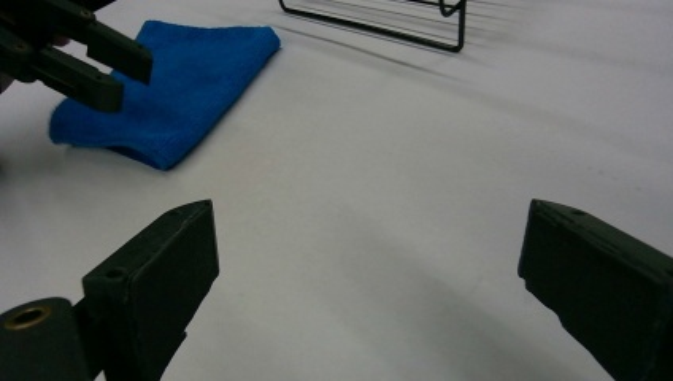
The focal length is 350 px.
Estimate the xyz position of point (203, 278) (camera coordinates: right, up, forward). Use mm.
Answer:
(-32, -21, 83)

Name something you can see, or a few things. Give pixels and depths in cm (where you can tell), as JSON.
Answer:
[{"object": "black wire rack", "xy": [381, 19]}, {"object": "folded blue cloth", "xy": [181, 72], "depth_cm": 29.3}]

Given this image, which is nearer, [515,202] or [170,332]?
[170,332]

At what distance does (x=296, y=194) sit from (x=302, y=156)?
29mm

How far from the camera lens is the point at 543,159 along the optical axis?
0.171m

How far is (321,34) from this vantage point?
0.302 metres

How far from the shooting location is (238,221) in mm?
192

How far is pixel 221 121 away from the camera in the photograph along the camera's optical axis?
255mm

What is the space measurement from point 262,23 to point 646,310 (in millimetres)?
364

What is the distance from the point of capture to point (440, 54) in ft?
0.802

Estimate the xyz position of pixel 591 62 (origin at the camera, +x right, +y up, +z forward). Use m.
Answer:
(0.154, 0.077, 0.206)

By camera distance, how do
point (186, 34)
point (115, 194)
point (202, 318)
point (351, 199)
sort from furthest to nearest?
point (186, 34) → point (115, 194) → point (351, 199) → point (202, 318)

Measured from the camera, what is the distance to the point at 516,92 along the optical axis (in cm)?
20.5

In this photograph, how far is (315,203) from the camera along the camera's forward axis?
0.187m

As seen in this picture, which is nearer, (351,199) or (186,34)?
(351,199)

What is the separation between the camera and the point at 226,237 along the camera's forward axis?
18.7 centimetres

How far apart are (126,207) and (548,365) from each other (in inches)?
9.36

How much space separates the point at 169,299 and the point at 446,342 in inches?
4.11
